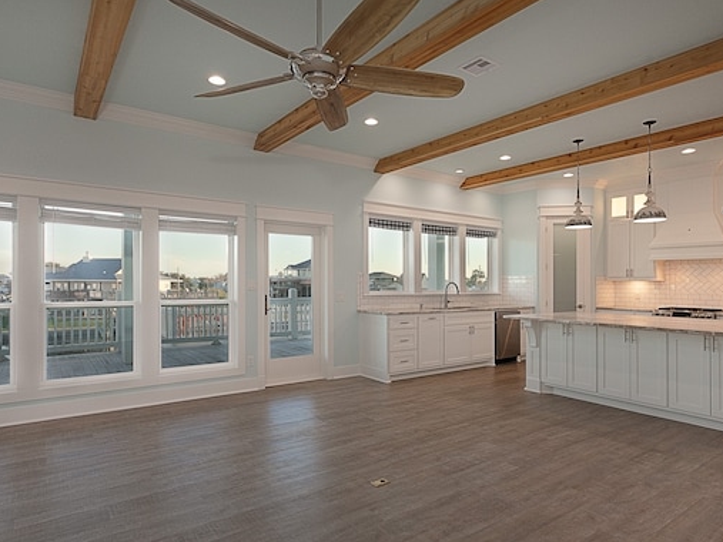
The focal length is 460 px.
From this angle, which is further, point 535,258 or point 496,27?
point 535,258

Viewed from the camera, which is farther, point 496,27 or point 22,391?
point 22,391

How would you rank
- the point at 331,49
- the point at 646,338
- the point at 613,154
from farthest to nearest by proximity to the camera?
the point at 613,154 > the point at 646,338 > the point at 331,49

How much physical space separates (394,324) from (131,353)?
311cm

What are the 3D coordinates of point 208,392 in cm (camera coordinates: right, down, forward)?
(-172, 138, 514)

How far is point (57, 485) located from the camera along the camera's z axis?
2.90 metres

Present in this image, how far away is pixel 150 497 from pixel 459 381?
4.14 meters

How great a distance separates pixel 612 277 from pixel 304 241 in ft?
17.0

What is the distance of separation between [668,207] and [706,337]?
380cm

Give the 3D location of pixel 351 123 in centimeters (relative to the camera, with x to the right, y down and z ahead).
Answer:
(-11, -159, 499)

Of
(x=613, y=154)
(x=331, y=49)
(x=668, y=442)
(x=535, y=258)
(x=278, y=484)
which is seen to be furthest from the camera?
(x=535, y=258)

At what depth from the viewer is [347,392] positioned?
534 centimetres

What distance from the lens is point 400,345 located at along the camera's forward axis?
6068 mm

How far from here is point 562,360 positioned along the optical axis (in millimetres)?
5149

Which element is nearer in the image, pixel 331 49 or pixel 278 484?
pixel 331 49

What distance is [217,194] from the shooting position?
5232 millimetres

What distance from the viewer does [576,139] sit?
5534mm

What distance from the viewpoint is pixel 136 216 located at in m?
4.82

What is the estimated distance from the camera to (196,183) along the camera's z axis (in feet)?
16.7

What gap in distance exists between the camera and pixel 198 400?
500cm

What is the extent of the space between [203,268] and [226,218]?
25.2 inches

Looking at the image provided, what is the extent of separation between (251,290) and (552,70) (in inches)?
151

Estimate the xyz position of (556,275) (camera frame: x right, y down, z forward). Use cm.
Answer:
(324, 9, 765)
